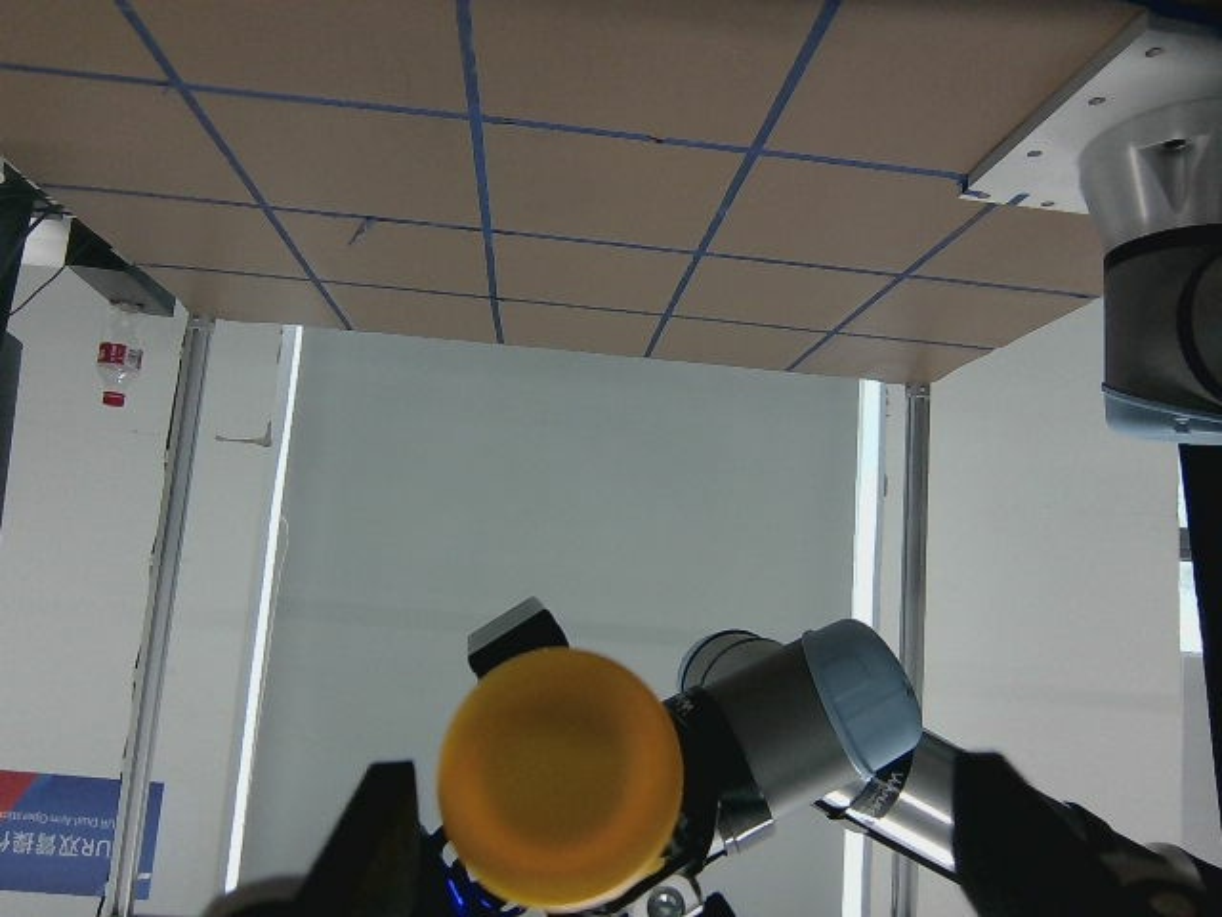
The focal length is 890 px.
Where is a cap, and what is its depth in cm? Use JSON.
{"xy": [562, 763], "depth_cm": 14.1}
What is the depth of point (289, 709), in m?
2.462
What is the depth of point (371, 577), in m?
2.509
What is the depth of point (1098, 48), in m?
0.588
